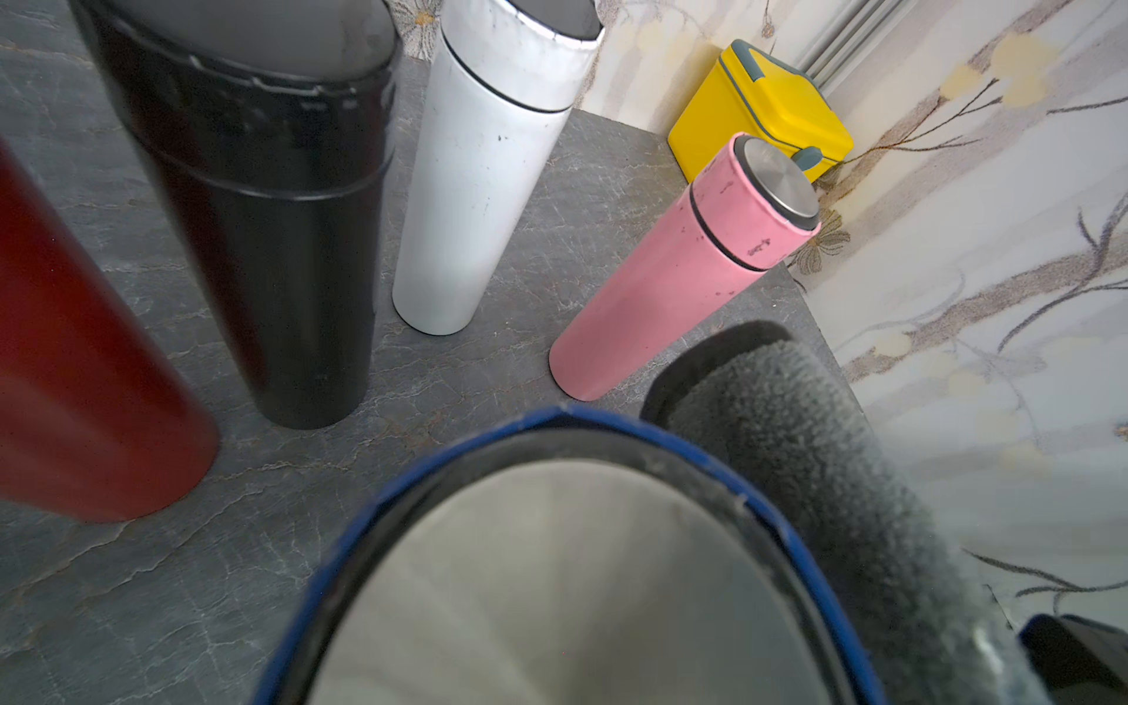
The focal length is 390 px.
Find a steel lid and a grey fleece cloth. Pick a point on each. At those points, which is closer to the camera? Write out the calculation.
Steel lid: pixel (777, 177), depth ≈ 19.4 cm
Grey fleece cloth: pixel (769, 415), depth ≈ 8.8 cm
Comparison: 8.8 < 19.4
Answer: grey fleece cloth
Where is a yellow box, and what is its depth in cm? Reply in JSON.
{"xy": [754, 96], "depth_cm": 51.8}
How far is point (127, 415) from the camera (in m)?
0.140
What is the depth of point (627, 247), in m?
0.482
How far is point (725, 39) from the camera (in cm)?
58.6
